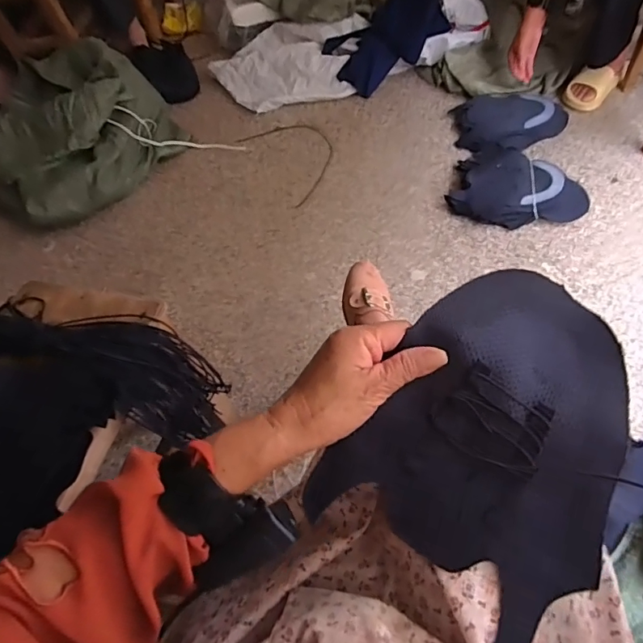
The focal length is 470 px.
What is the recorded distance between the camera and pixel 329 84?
145.2 cm

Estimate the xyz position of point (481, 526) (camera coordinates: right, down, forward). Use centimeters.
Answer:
(10.4, 13.3, 30.3)

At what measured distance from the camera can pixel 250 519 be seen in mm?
315

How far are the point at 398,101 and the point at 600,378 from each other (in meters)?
1.299

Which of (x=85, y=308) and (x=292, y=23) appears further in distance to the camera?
(x=292, y=23)

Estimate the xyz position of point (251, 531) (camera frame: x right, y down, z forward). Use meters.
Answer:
(-0.046, 0.139, 0.315)

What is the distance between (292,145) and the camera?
138.3cm

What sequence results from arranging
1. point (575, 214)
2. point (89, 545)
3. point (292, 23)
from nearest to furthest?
point (89, 545)
point (575, 214)
point (292, 23)

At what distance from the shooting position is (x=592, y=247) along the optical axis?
1039 millimetres

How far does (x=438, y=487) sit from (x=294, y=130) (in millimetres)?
1311

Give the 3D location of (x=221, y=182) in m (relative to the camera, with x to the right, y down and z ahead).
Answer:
(-0.277, -0.386, 1.327)

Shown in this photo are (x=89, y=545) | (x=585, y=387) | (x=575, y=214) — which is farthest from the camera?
(x=575, y=214)

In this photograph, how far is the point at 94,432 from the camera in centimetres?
50.6

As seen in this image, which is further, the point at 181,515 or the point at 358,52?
the point at 358,52

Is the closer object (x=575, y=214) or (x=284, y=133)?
(x=575, y=214)

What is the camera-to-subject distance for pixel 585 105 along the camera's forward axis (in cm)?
128.7

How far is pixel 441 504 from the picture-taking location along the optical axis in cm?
30.7

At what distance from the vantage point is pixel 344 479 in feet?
1.048

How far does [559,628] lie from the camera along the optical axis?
0.965ft

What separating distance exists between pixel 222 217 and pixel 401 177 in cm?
48.3

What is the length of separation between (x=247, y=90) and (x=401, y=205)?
2.285ft

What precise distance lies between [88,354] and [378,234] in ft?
2.516

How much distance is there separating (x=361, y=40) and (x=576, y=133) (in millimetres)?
703
